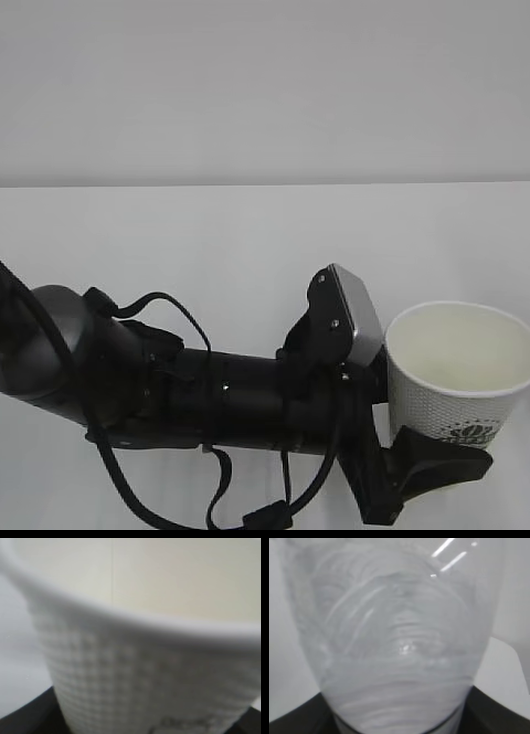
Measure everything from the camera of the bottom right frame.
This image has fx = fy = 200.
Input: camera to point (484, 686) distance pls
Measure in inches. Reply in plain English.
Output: It's roughly 14.7 inches from the lens.
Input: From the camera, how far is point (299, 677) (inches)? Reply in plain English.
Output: Close to 10.6 inches.
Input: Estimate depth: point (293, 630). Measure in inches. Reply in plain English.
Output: It's roughly 12.6 inches from the lens.
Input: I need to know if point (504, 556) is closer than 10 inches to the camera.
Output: no
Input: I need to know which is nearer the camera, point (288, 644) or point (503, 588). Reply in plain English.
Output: I'd say point (288, 644).
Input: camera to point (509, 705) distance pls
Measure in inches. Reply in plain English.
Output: It's about 14.2 inches away.
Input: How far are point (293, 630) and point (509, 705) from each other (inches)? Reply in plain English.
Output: It's about 15.4 inches.
